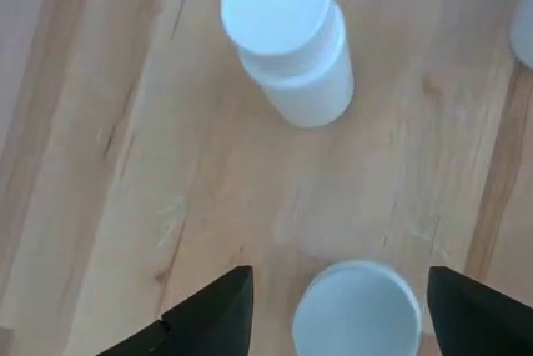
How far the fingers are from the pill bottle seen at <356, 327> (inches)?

0.4 inches.

